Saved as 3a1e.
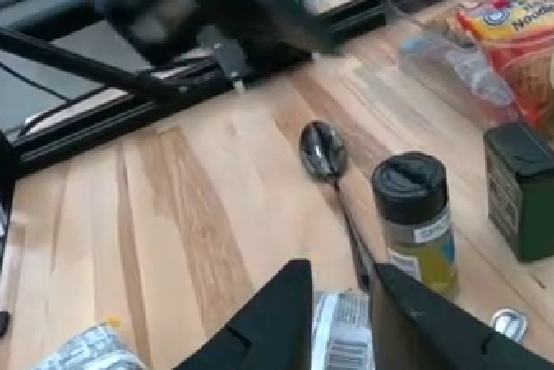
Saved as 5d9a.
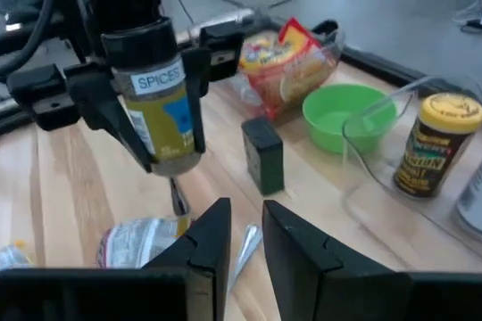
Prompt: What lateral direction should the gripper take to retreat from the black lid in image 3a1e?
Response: left

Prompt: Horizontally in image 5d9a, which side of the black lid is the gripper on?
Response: right

